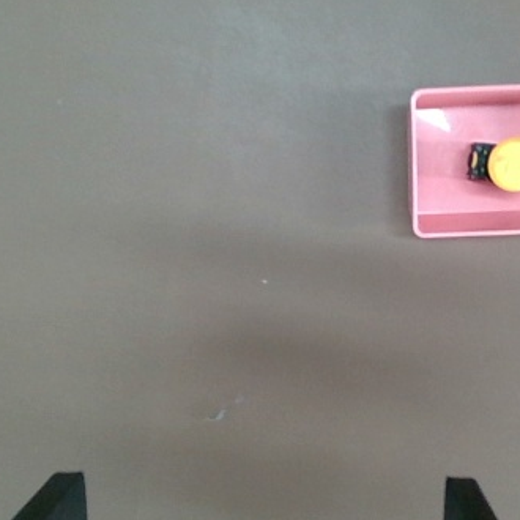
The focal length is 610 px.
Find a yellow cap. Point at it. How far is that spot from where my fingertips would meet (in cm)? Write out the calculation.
Where the fingertips would meet: at (271, 492), depth ≈ 16.4 cm
Yellow cap: at (516, 158), depth ≈ 43.6 cm
Forward = object depth - fingertip depth = 43.6 - 16.4 = 27.2 cm
Right of the fingertips ≈ 15.8 cm
Down from the fingertips ≈ -14.0 cm
Total distance = sqrt(forward^2 + right^2 + down^2) = sqrt(27.2^2 + 15.8^2 + (-14.0)^2) = 34.4 cm
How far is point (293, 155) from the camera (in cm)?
52.0
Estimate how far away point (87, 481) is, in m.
0.583
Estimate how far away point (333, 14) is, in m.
0.496
